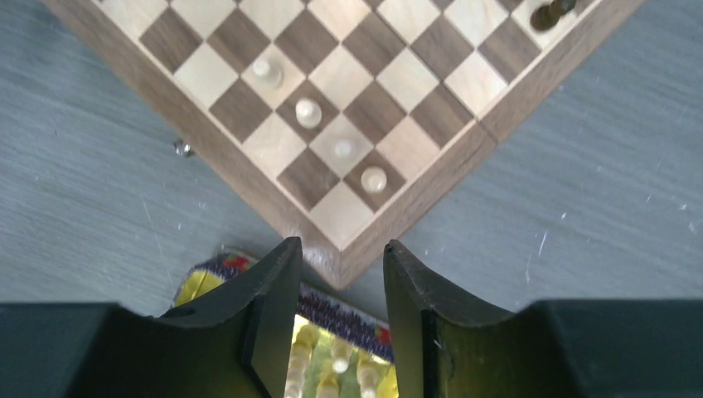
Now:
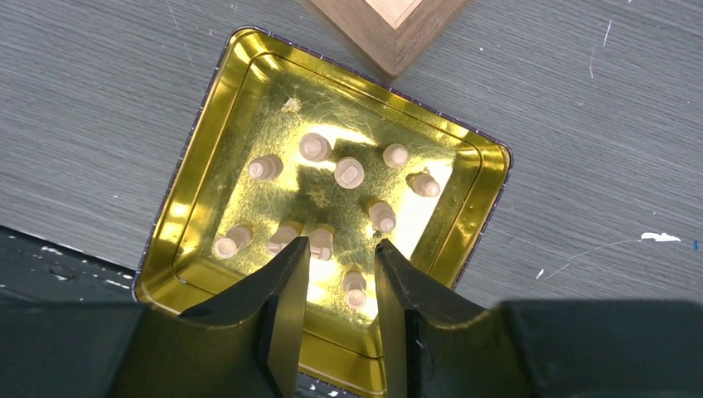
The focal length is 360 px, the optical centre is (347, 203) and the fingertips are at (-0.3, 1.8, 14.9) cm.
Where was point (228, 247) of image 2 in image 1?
out of view
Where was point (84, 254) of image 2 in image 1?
out of view
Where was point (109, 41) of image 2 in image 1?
[88, 229]
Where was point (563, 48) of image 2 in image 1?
[501, 255]
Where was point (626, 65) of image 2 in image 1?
[559, 272]
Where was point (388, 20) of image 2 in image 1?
[335, 244]
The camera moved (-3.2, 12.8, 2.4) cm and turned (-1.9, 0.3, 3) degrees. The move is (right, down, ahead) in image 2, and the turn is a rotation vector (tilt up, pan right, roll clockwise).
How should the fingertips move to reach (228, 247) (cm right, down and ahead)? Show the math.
Match in image 1: out of view, so can't triangulate
Depth: about 21.9 cm
Right of the camera = (x - centre x) * depth / focal length = (228 - 347) * 21.9 / 360 = -7.2 cm
Down from the camera = (y - centre y) * depth / focal length = (247 - 203) * 21.9 / 360 = 2.7 cm
Offset = (right, down, depth) - fingertips = (-7.2, 2.7, 21.9) - (-0.3, 1.8, 14.9) = (-6.9, 0.9, 7.0) cm
Between the fingers? no
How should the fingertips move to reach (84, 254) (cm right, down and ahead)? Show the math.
Match in image 1: out of view, so can't triangulate
Depth: about 25.5 cm
Right of the camera: about -18.9 cm
Down from the camera: about 3.6 cm
Offset = (right, down, depth) - fingertips = (-18.9, 3.6, 25.5) - (-0.3, 1.8, 14.9) = (-18.6, 1.8, 10.6) cm
Between the fingers? no
